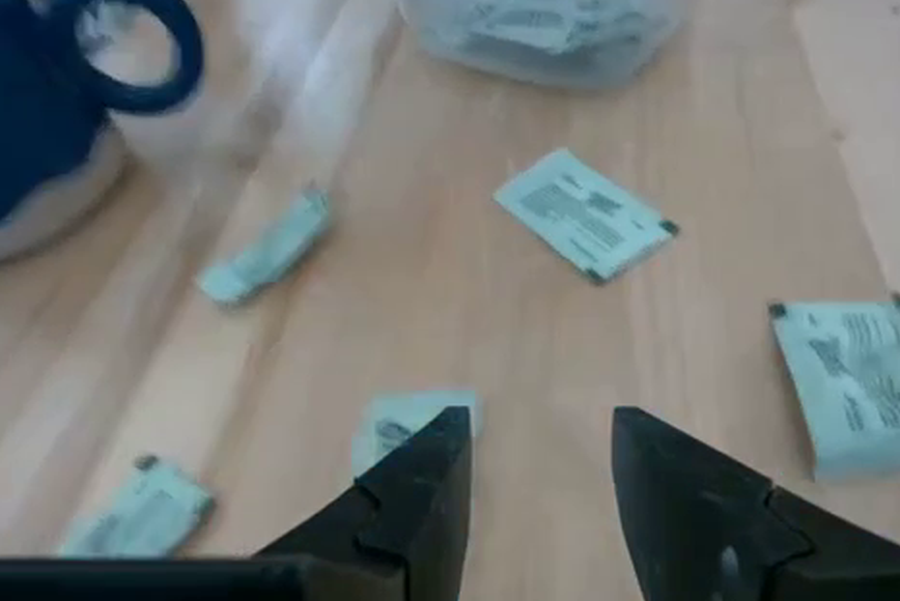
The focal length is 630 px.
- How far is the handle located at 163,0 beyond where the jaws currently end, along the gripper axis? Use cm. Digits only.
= 21.2
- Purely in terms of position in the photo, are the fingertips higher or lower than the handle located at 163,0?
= lower
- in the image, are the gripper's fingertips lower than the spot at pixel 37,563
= no
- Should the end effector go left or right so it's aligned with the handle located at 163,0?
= left
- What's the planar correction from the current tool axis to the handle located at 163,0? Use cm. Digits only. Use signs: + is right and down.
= (-15.1, -9.3)
